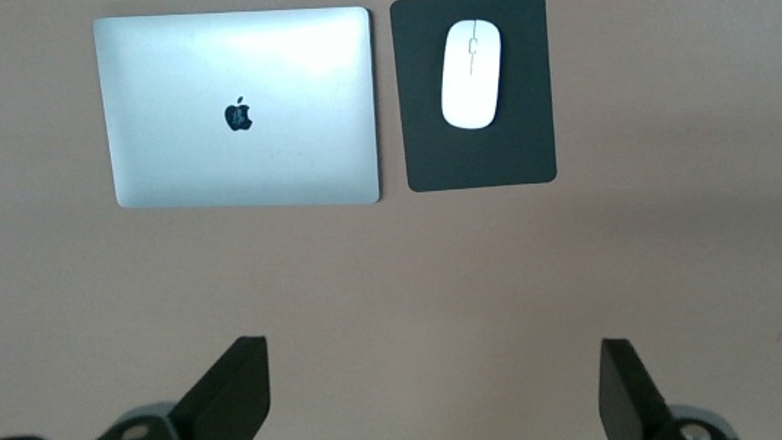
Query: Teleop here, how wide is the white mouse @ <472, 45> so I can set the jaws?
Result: roughly 5.7 cm
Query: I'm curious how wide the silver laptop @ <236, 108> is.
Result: roughly 21.0 cm
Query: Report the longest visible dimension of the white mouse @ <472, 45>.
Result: roughly 11.2 cm
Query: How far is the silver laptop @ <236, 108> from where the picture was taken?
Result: roughly 61.9 cm
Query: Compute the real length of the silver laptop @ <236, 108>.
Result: roughly 30.7 cm
